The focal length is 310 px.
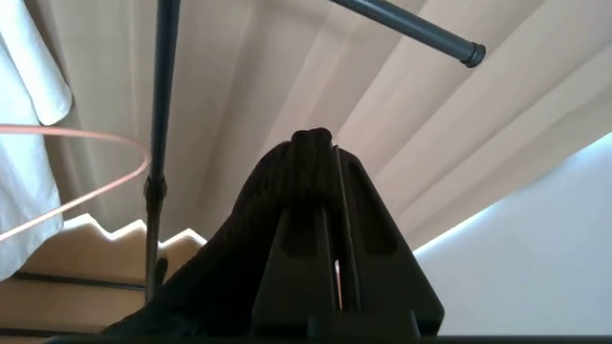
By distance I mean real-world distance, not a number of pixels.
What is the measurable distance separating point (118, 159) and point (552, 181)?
122.7 centimetres

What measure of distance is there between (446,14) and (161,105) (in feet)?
1.547

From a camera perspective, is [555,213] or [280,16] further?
[555,213]

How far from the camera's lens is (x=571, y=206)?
32.02 inches

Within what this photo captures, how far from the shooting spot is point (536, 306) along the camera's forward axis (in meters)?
0.814

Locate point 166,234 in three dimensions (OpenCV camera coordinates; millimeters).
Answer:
(-527, 248, 1205)

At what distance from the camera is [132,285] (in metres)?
1.091

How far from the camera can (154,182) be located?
0.474m

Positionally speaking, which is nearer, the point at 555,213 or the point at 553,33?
the point at 553,33

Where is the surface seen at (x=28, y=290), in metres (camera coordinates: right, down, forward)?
(-0.859, 0.378, 0.965)

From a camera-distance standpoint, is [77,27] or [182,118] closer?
[77,27]

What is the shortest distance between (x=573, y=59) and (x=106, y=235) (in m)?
1.444

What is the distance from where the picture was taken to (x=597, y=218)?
0.756m

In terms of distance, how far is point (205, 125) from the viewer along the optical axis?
0.798 meters

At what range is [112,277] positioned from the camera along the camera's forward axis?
108.0cm

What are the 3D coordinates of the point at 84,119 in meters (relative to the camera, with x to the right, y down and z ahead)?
(-0.518, -0.121, 0.734)

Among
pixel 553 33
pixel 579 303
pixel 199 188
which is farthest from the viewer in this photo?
pixel 199 188

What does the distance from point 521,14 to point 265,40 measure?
443 mm

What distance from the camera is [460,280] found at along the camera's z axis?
1029 millimetres

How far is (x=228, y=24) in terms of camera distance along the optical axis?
1.853ft

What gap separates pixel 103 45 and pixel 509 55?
77.1 cm

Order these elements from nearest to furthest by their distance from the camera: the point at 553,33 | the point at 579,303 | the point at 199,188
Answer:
the point at 553,33
the point at 579,303
the point at 199,188

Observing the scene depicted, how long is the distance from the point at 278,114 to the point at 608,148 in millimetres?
824
